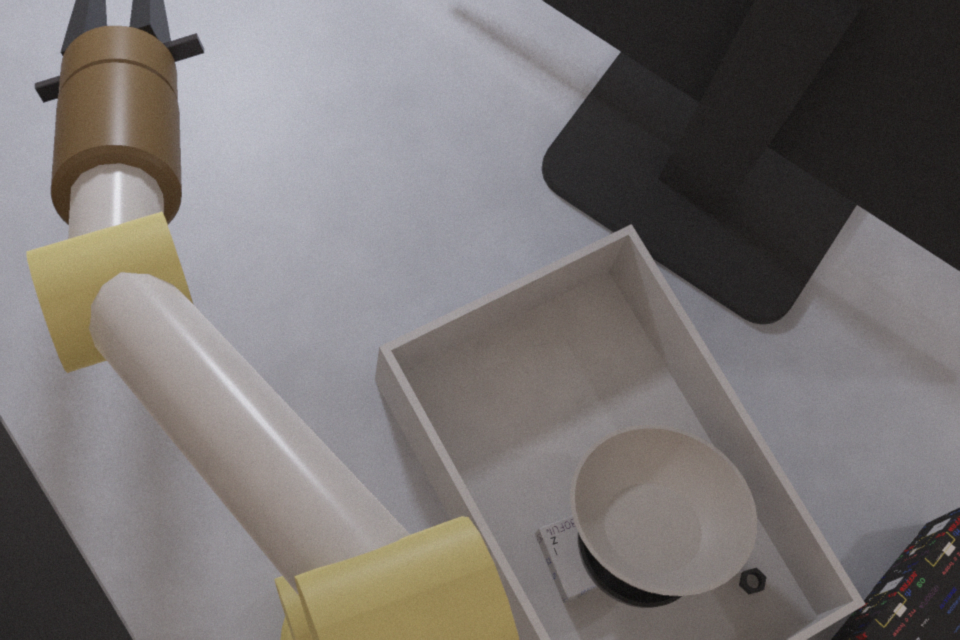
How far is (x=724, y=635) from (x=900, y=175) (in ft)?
1.101

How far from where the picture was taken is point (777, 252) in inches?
42.10

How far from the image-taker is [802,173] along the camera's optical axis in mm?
1094

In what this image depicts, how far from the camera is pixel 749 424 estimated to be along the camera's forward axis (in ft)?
3.122

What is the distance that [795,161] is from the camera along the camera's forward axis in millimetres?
1001

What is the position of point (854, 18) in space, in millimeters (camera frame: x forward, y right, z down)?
(845, 225, -181)

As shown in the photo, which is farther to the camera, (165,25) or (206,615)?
(206,615)

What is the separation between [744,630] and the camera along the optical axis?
97.8 centimetres

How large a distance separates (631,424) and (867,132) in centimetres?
26.3

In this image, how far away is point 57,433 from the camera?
973 millimetres

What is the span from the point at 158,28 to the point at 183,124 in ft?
0.790

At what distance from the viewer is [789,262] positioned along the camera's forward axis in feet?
3.503

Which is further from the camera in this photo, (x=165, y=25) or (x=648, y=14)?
(x=648, y=14)

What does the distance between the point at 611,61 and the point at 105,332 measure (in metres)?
0.587

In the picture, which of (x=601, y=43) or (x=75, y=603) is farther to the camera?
(x=75, y=603)

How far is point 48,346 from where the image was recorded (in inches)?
39.07

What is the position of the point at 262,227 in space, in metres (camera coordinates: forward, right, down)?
(1.040, -0.160, -0.068)
